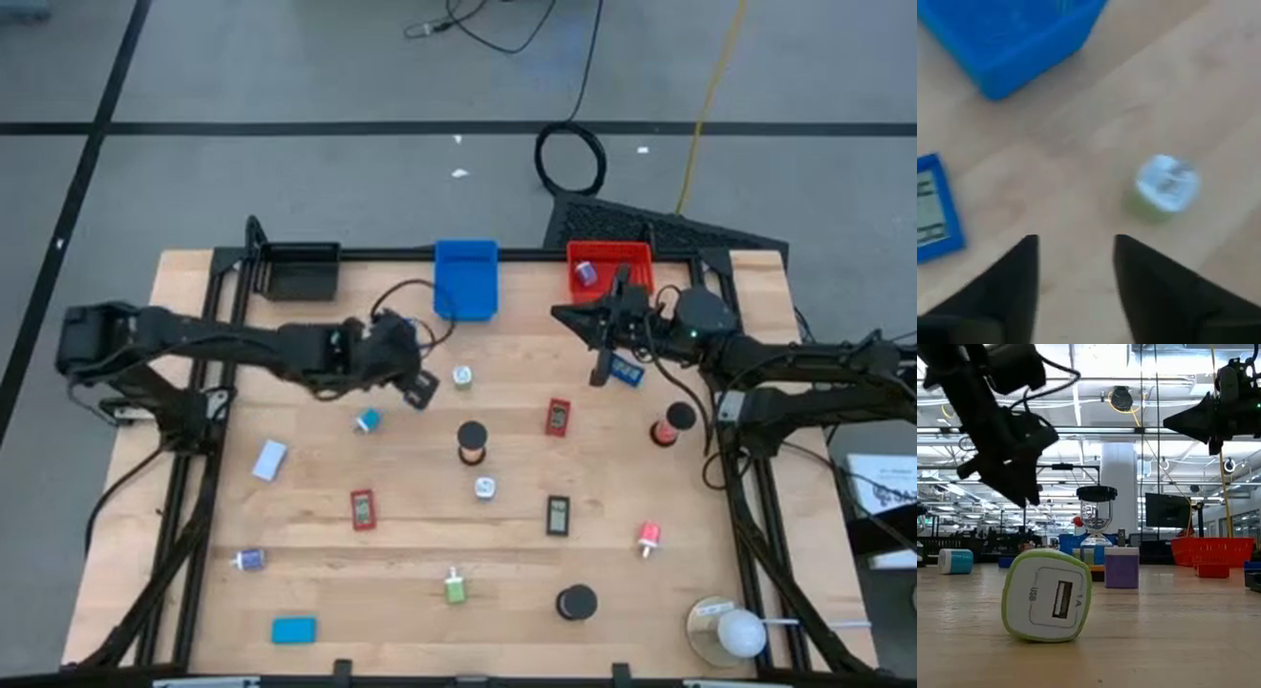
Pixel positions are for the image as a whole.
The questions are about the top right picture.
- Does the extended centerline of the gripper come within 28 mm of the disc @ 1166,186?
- No.
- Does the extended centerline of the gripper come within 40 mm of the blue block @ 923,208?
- No.
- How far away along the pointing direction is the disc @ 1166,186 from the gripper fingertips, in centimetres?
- About 7.7 cm.
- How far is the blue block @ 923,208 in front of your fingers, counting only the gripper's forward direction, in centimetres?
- About 9.3 cm.
